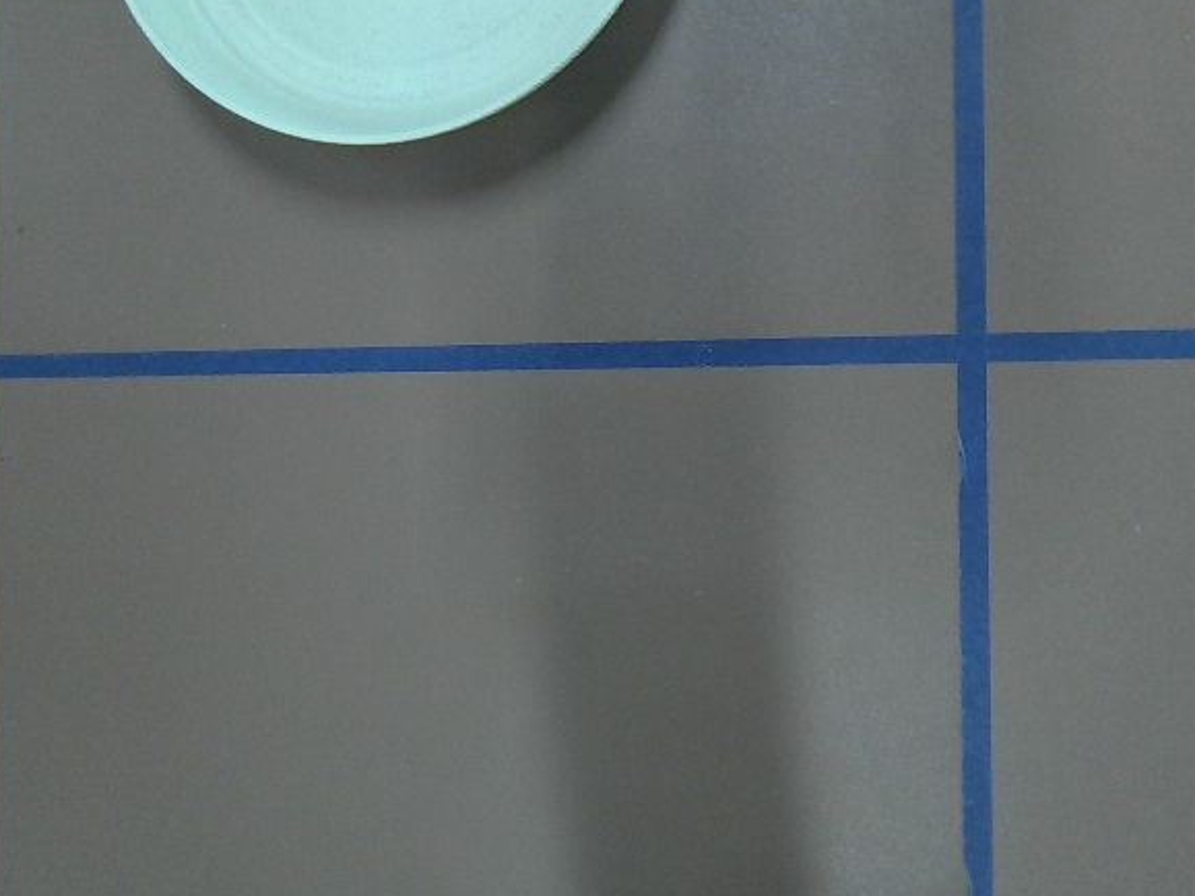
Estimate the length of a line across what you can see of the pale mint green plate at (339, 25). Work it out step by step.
Real span: about 17.4 cm
Edge pixels: (143, 27), (599, 27)
Span in pixels = 599 - 143 = 456 px
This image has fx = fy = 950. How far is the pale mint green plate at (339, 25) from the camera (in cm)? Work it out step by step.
Distance from the camera = focal length * real span / span in pixels = 950 * 17.4 / 456 = 36.2 cm
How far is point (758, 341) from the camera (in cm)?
35.3
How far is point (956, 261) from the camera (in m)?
0.342
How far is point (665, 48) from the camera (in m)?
0.357
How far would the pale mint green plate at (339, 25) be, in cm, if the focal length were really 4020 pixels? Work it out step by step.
Distance from the camera = focal length * real span / span in pixels = 4020 * 17.4 / 456 = 153.4 cm
